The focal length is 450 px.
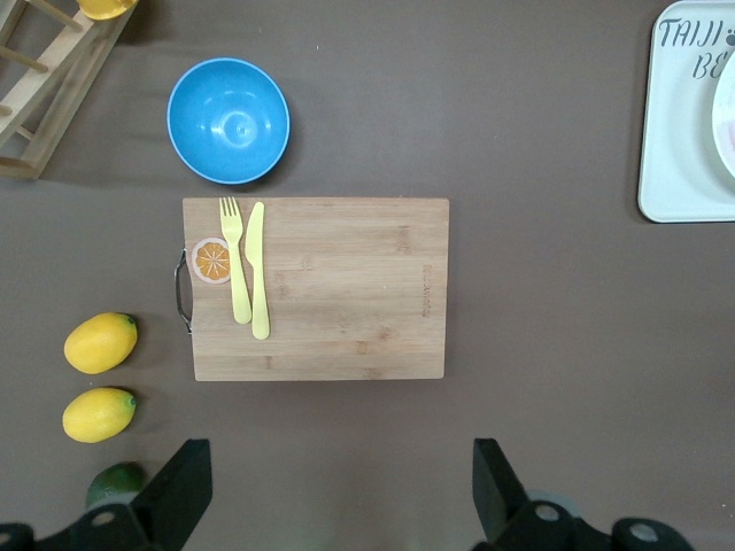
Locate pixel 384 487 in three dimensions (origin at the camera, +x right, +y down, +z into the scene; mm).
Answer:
(18, 294, 628)

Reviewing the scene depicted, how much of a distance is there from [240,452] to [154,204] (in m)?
0.348

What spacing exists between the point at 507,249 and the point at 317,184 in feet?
0.846

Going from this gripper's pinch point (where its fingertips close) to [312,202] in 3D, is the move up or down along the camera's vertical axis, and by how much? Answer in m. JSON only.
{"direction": "up", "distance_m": 0.158}

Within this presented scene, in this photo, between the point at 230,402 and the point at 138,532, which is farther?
the point at 230,402

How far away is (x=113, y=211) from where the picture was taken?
548 millimetres

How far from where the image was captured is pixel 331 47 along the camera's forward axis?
1.736ft

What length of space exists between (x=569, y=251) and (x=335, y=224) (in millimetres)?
308

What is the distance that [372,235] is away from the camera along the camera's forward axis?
1.823ft

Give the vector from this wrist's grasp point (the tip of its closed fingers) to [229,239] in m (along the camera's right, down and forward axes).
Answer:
(-0.163, -0.112, 0.379)

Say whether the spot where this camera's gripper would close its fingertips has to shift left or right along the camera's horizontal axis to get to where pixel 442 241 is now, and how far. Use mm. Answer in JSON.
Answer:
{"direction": "right", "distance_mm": 100}

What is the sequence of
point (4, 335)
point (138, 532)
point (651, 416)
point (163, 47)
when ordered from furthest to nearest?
point (651, 416)
point (4, 335)
point (163, 47)
point (138, 532)

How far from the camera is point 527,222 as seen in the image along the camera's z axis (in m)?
0.575

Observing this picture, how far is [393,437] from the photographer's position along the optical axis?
2.022 ft

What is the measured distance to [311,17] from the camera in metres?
0.523

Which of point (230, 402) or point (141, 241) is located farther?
point (230, 402)

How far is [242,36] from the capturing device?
52.2 cm

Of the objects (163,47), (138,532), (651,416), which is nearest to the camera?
(138,532)

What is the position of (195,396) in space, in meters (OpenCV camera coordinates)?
(-0.235, 0.156, 0.593)

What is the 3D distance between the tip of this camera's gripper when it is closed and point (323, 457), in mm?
491

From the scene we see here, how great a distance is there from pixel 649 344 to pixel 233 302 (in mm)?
563

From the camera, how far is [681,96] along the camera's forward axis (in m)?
0.556

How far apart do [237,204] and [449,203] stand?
10.28 inches

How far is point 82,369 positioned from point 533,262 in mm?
580

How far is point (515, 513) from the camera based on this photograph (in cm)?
11.0

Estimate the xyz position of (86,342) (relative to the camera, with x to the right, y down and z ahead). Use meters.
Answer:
(-0.335, 0.074, 0.521)
